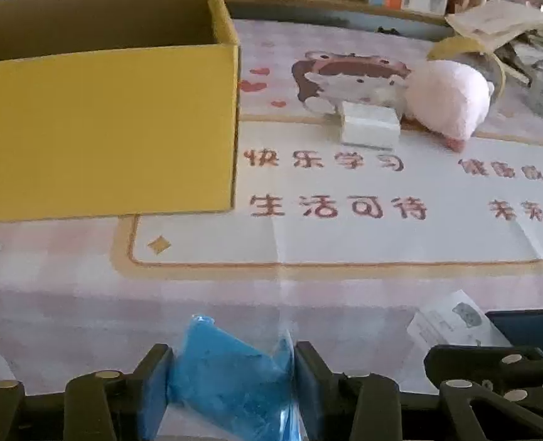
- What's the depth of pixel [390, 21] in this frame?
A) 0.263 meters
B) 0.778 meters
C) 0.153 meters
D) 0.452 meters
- B
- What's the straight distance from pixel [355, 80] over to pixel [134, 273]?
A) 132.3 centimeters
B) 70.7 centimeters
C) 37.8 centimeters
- C
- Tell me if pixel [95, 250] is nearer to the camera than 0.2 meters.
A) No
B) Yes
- A
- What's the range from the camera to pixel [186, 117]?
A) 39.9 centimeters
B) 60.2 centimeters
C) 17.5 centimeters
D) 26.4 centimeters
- D
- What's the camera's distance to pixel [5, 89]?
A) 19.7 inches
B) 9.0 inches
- B
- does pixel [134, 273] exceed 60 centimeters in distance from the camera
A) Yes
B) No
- B
